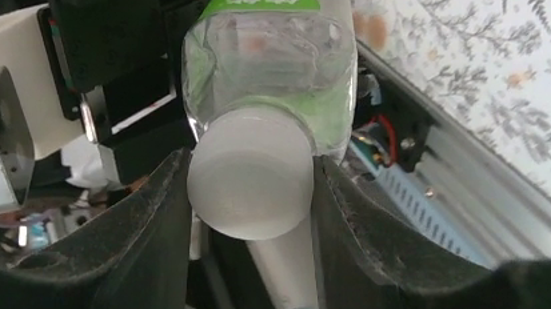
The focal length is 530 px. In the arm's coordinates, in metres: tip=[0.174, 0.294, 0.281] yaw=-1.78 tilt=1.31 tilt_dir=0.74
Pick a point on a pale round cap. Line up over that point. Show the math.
Pale round cap: pixel (247, 172)
Going straight down, the gripper lands: right of the picture
Offset right in the picture ≈ 0.021 m (measured parallel to the ground, though from here the point appears left of the landing spot)
Offset up in the picture ≈ 0.007 m
Picture right, in the arm's axes = (cos(yaw), sin(yaw)) = (cos(-1.78), sin(-1.78)) = (-0.208, -0.978)
Picture up, in the arm's axes = (-sin(yaw), cos(yaw)) = (0.978, -0.208)
Move = offset right · picture right + offset up · picture up = 0.021 · (-0.208, -0.978) + 0.007 · (0.978, -0.208) = (0.002, -0.022) m
Target = tip + move = (0.174, 0.294) + (0.002, -0.022) = (0.176, 0.272) m
Distance to move = √(0.002² + (-0.022)²) = 0.022 m
Already lined up (within 0.02 m)? 0.022 ≥ 0.02, so no
